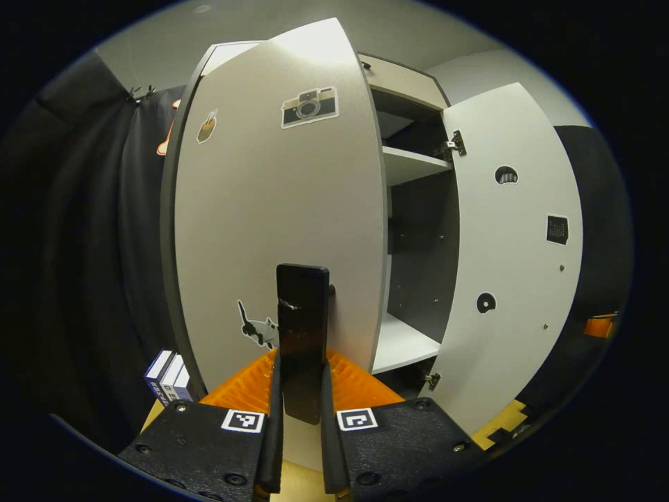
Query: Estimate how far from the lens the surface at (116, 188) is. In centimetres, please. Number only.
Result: 44.6
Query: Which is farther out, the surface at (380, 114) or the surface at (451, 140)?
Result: surface at (380, 114)
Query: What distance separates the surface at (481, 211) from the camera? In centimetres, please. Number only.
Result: 32.7
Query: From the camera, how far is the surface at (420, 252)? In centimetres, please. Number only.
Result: 51.4
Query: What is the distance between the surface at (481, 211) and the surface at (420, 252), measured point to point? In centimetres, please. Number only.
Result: 21.0
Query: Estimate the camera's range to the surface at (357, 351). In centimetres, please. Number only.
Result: 13.1
